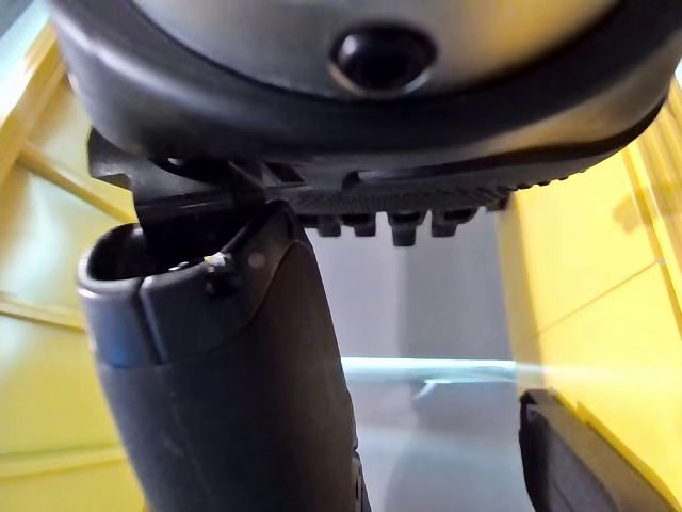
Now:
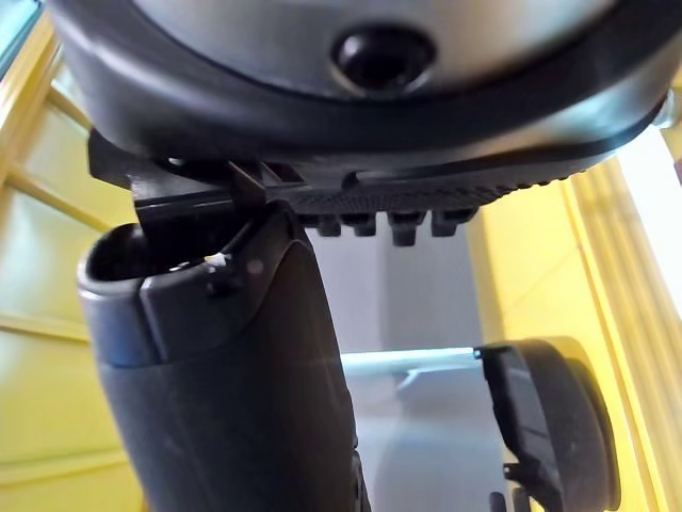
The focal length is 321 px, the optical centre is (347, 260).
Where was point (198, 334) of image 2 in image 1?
on the gripper
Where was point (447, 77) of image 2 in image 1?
on the gripper
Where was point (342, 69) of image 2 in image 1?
on the gripper
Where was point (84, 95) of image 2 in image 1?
on the gripper
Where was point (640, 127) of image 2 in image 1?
on the gripper
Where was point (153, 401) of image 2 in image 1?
on the gripper
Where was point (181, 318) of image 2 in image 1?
on the gripper
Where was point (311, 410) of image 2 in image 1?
on the gripper
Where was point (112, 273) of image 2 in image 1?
on the gripper
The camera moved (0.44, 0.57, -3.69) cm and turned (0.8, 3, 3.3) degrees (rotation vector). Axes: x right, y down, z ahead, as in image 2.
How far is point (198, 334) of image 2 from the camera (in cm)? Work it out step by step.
In image 1: it moves with the camera, so can't triangulate
Depth by eye ≈ 5.2 cm
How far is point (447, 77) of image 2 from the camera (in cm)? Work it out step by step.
In image 1: it moves with the camera, so can't triangulate
Depth by eye ≈ 5.1 cm
